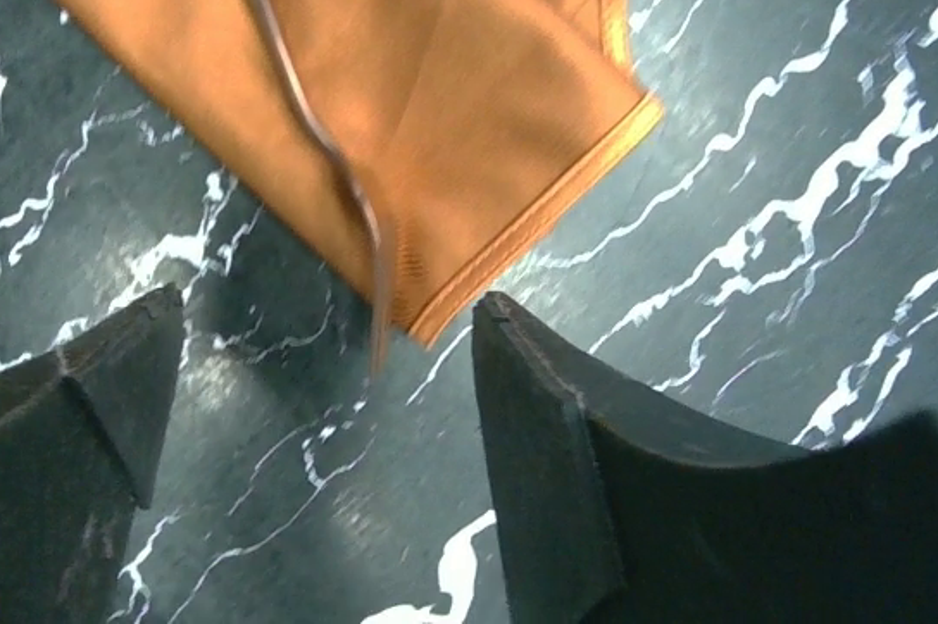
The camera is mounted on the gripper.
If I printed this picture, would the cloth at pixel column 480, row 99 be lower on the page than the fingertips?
No.

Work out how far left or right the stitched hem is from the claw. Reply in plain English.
Compared with the fingertips, the stitched hem sits off to the side by 6.6 centimeters right.

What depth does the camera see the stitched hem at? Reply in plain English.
Seen from the camera, the stitched hem lies at a depth of 20.9 centimeters.

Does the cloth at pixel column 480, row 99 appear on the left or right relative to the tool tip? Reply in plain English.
In this image, the cloth sits on the gripper's right.

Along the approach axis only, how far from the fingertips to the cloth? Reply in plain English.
Along where the gripper points, the separation between its tips and the cloth is 8.0 centimeters.

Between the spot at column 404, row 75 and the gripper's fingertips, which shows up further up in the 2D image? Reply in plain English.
In the 2D image, the spot at column 404, row 75 appears further up.

